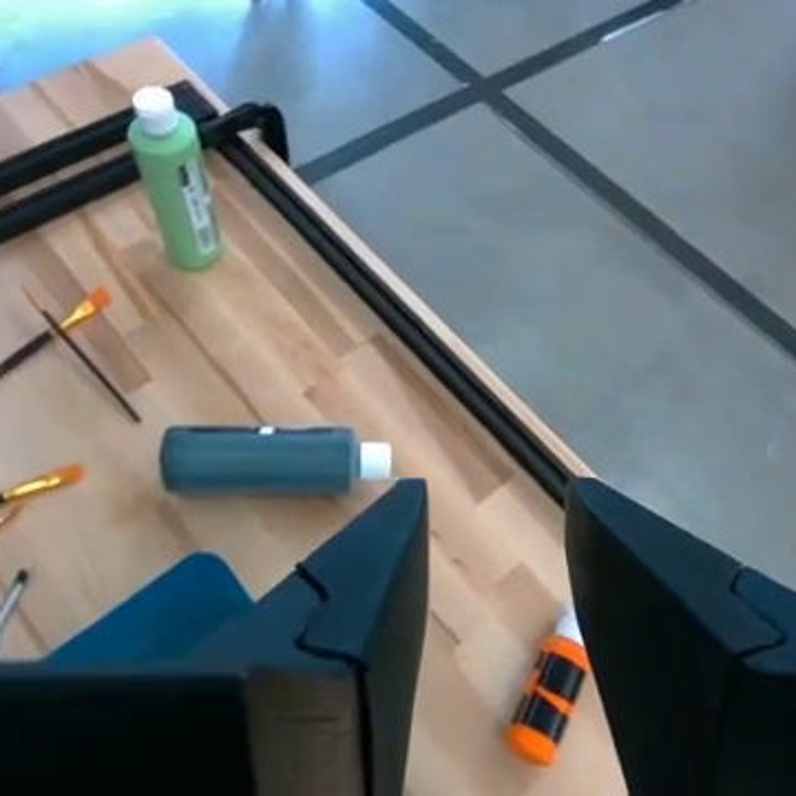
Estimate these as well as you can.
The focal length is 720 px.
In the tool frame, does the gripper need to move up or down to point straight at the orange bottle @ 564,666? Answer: Down.
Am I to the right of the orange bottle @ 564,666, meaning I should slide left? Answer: No.
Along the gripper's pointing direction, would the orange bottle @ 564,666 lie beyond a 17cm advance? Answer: Yes.
